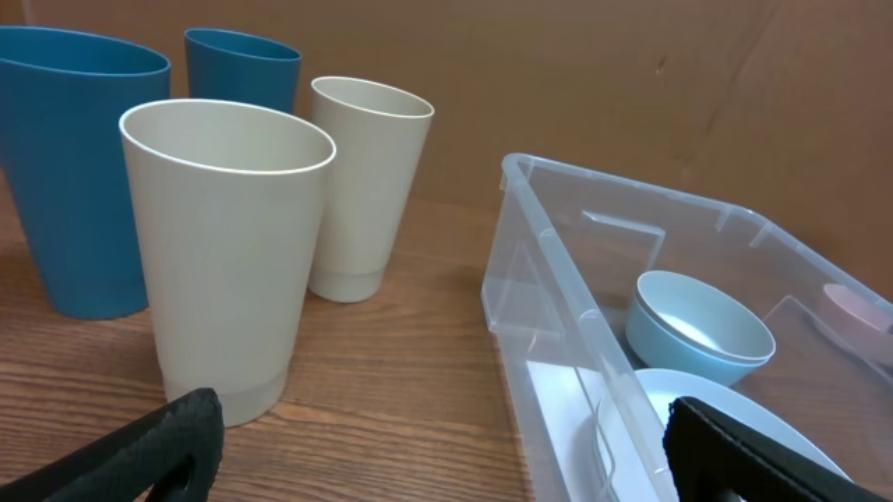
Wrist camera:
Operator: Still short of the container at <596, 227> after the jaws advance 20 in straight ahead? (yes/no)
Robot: no
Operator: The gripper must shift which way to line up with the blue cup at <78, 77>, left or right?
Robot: left
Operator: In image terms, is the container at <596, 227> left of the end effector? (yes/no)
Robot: no
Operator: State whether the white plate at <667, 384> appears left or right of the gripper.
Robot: right
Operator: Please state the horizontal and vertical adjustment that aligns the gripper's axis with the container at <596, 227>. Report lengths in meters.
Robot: 0.143 right, 0.099 down
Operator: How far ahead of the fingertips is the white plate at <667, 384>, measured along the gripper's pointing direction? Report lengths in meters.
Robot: 0.187
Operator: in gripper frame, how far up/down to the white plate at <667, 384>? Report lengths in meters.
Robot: 0.162 down
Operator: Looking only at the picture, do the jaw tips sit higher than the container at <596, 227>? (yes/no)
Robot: no
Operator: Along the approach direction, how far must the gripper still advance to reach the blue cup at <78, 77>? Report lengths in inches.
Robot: 6.5
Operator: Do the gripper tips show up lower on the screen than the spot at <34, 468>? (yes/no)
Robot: no
